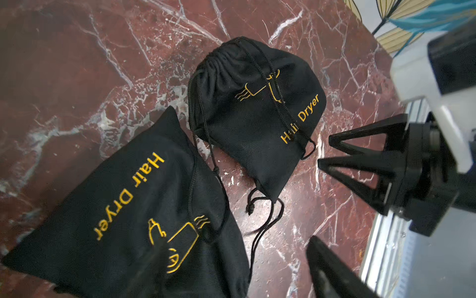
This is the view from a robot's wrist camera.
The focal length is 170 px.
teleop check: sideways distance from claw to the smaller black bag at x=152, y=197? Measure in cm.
left 8.3
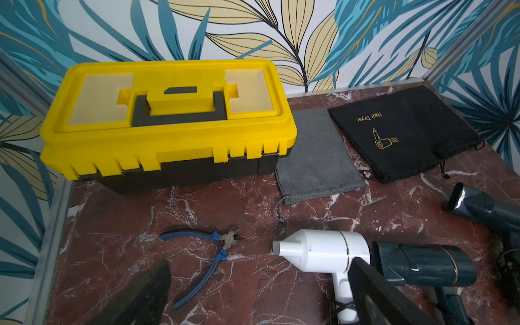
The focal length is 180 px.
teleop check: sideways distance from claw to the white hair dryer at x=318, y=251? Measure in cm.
right 9.8
